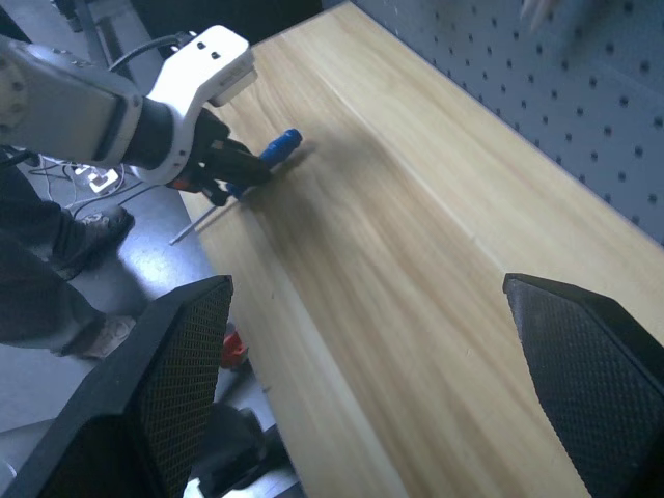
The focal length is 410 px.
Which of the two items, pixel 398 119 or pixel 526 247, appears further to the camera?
pixel 398 119

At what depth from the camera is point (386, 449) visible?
26.5 cm

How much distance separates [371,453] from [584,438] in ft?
0.71

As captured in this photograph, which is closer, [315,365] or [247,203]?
[315,365]

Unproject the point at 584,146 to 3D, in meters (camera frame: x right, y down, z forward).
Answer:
(0.194, -0.076, 0.303)

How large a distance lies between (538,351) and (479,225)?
254mm

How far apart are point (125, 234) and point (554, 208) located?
1230mm

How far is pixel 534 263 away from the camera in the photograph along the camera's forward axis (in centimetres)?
30.2

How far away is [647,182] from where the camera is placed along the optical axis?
0.887ft

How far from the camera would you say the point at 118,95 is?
0.26 meters

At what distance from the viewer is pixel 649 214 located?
282 millimetres

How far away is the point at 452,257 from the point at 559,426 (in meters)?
0.25

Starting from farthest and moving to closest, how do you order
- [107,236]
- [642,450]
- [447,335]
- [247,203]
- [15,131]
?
[107,236]
[247,203]
[447,335]
[15,131]
[642,450]

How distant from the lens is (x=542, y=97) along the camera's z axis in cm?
31.6

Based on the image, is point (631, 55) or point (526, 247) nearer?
point (631, 55)

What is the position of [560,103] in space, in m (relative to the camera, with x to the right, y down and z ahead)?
(0.176, -0.109, 0.303)

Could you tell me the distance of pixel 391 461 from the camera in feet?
0.86

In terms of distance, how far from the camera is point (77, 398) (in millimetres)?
60

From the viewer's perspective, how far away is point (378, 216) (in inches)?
13.88

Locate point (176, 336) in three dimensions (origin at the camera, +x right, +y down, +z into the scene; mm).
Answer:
(-26, 15, 71)

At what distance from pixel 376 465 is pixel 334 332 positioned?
0.310ft

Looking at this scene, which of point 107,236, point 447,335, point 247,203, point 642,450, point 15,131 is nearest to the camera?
point 642,450

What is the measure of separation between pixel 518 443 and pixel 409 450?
6.7 cm
